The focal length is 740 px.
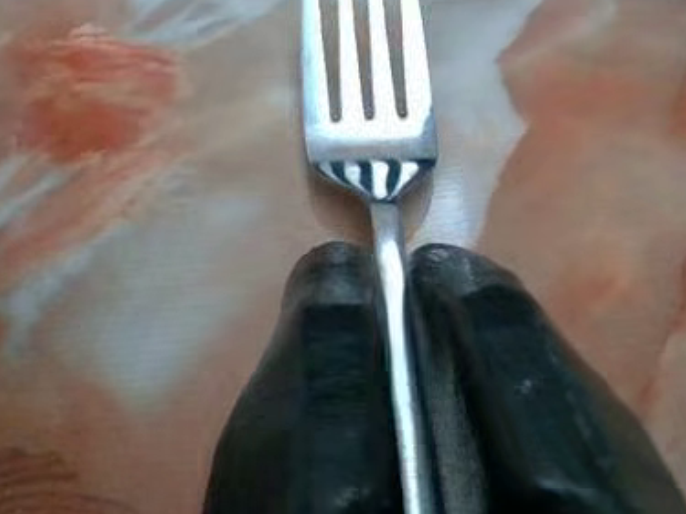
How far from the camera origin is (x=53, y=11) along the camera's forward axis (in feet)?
0.555

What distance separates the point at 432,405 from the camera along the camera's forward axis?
0.284 ft

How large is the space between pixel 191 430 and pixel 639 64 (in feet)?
0.379

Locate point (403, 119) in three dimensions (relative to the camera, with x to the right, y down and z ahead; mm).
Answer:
(11, -25, 136)

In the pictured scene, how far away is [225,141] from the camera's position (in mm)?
138

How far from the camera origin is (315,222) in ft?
0.411

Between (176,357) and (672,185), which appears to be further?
(672,185)

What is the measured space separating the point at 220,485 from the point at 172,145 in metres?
0.084

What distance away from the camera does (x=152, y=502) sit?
9.6 cm

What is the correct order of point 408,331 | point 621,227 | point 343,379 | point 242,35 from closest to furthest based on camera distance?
point 343,379 < point 408,331 < point 621,227 < point 242,35

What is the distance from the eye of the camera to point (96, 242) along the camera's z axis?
0.405 feet

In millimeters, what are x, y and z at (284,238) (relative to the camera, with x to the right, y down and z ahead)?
(-10, -3, 123)

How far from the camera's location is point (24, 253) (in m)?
0.122

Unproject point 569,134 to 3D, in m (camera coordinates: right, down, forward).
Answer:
(0.042, -0.023, 0.139)

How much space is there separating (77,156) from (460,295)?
8.5cm

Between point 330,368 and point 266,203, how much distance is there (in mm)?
60

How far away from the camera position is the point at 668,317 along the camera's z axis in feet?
0.373

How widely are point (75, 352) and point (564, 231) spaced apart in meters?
0.080

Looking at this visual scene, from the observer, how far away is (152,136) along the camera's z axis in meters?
0.140

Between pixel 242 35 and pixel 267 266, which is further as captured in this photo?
pixel 242 35

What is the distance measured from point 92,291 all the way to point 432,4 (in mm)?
101

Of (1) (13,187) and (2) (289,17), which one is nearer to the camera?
(1) (13,187)

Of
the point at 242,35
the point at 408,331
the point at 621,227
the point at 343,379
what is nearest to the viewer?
the point at 343,379
